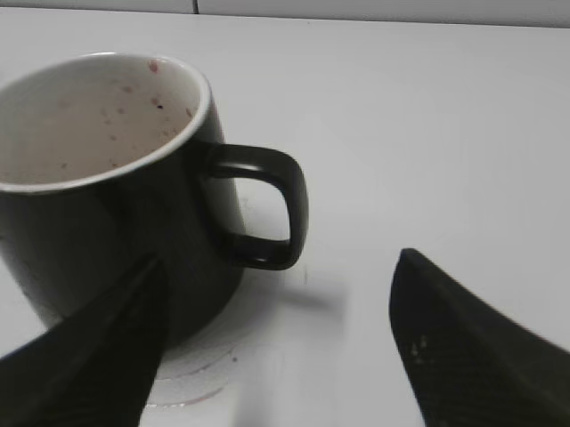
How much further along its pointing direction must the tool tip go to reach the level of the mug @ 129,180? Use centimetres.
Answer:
1.3 cm.
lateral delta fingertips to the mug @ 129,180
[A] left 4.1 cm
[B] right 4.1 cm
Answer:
A
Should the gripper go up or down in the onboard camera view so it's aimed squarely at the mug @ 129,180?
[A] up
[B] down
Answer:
A
